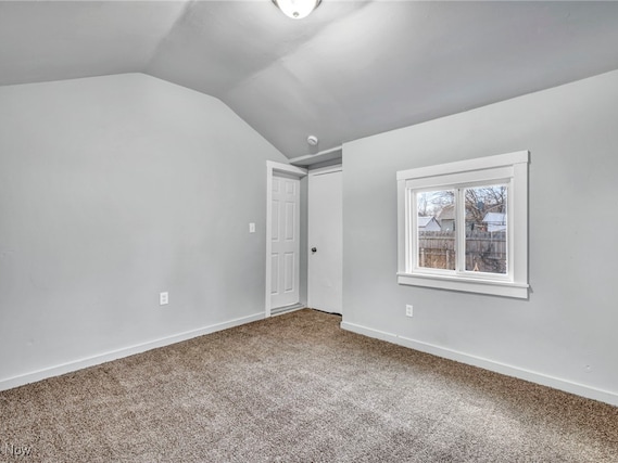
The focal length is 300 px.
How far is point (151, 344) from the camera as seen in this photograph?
9.48 feet

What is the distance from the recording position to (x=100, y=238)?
8.58 feet

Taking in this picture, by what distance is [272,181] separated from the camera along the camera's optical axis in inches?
158

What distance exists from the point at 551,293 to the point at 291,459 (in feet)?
6.60

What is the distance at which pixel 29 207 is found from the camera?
7.56ft

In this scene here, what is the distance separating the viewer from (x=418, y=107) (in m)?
2.63

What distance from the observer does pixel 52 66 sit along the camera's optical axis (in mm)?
2185

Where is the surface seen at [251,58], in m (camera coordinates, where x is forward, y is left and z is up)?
(2.56, 0.48, 1.45)

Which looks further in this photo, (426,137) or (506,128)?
(426,137)

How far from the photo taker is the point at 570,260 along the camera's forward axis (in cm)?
202

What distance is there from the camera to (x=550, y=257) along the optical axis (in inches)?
82.8

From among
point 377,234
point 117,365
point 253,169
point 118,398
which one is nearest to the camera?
point 118,398

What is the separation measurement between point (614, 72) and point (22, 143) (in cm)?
403

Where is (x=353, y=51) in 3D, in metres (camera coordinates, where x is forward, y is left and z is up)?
(2.29, -0.34, 1.36)

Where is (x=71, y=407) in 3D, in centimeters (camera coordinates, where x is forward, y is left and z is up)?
(198, 150, -111)

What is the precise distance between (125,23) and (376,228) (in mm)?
2558

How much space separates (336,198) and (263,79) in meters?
1.70

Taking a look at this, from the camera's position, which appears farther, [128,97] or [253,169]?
[253,169]

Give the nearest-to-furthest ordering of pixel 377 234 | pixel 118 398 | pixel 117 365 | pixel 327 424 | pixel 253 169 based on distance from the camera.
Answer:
1. pixel 327 424
2. pixel 118 398
3. pixel 117 365
4. pixel 377 234
5. pixel 253 169

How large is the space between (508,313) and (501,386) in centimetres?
53

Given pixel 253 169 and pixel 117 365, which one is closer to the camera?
pixel 117 365

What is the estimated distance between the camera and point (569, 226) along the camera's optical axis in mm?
2024

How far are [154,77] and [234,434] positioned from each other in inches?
119
